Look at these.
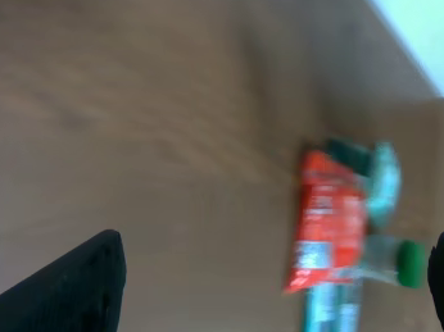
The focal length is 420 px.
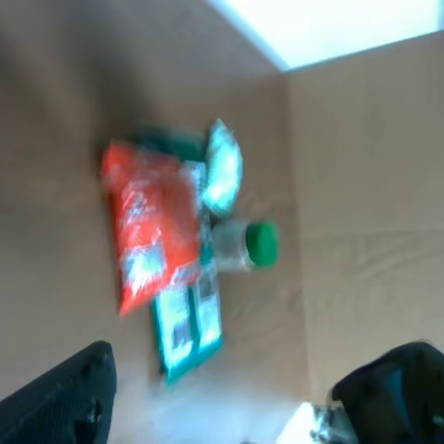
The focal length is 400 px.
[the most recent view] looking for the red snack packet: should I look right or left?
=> left
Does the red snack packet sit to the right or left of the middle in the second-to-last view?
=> right
